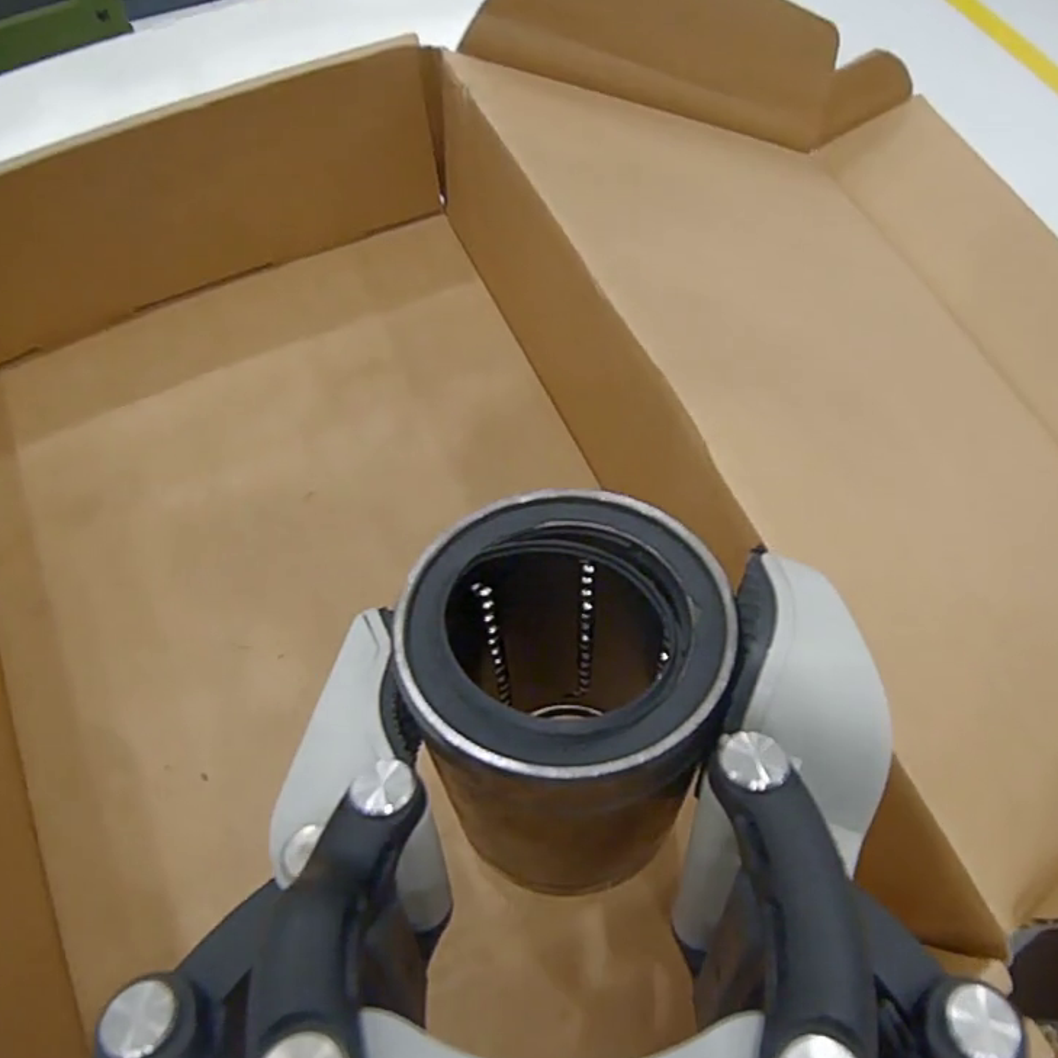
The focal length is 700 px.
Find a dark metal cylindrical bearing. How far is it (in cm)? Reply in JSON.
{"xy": [542, 668], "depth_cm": 14.1}
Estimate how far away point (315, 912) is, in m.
0.074
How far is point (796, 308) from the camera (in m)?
0.229
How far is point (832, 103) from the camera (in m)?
0.315
